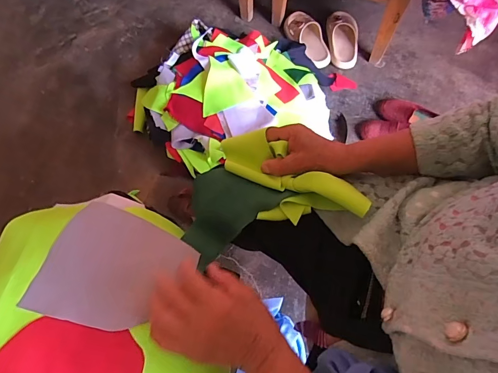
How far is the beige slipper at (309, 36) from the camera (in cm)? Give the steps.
Edges: (286, 18), (330, 62)
Physical size across the line of sight ≈ 20.3 cm
Size in the image = √((330 - 286)² + (62 - 18)²) = 62 px
Focal length ≈ 340 px
Depth = focal length × physical size / size in the image = 340 × 20.3 / 62 = 111.3 cm
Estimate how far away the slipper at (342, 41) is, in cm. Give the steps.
Edges: (341, 11), (344, 70)
Physical size across the line of sight ≈ 19.2 cm
Size in the image = √((344 - 341)² + (70 - 11)²) = 59 px
Depth = focal length × physical size / size in the image = 340 × 19.2 / 59 = 110.6 cm
